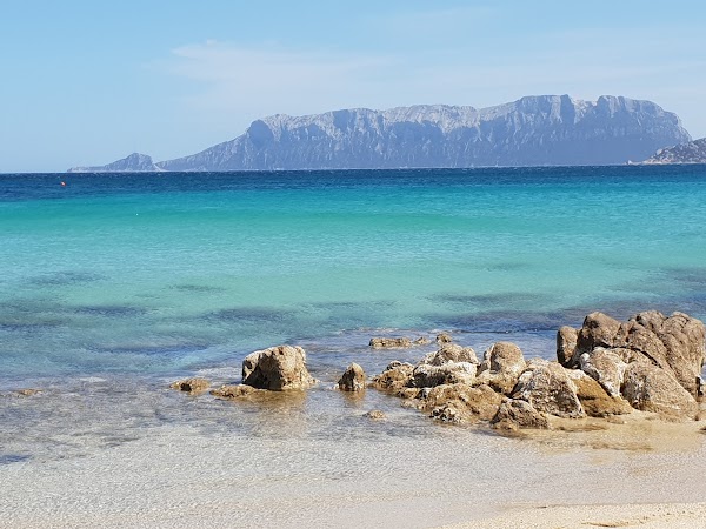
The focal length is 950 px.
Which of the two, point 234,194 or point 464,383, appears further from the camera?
point 234,194

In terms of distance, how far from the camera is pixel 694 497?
8812mm

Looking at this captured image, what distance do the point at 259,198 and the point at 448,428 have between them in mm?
59330

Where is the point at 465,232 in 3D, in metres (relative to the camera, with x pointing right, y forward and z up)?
(4.61, 38.91, 1.33)

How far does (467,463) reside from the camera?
10070 millimetres

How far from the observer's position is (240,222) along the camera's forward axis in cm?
4562

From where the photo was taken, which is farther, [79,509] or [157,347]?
[157,347]

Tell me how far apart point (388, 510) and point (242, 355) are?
767 centimetres

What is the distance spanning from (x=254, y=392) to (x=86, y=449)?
10.5 ft

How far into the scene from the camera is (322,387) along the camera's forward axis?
13641 mm

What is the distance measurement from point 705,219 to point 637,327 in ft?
108

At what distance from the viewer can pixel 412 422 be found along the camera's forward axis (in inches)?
464

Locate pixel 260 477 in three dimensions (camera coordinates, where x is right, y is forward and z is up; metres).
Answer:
(-0.94, 9.62, -2.17)

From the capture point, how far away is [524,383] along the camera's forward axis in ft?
40.1

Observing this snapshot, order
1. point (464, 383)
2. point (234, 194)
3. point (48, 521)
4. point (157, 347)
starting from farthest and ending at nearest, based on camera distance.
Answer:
point (234, 194)
point (157, 347)
point (464, 383)
point (48, 521)

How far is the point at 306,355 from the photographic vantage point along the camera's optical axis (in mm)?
15883

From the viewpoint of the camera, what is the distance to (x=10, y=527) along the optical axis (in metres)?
8.23

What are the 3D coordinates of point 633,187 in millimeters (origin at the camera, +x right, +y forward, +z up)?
(23585, 79688, 6477)

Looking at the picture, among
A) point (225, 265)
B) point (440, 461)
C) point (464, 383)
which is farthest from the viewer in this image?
point (225, 265)

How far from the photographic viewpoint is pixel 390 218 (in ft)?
154

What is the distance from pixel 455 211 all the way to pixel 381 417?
40734 mm

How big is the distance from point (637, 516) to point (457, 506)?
1.60 meters

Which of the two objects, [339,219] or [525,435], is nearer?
[525,435]
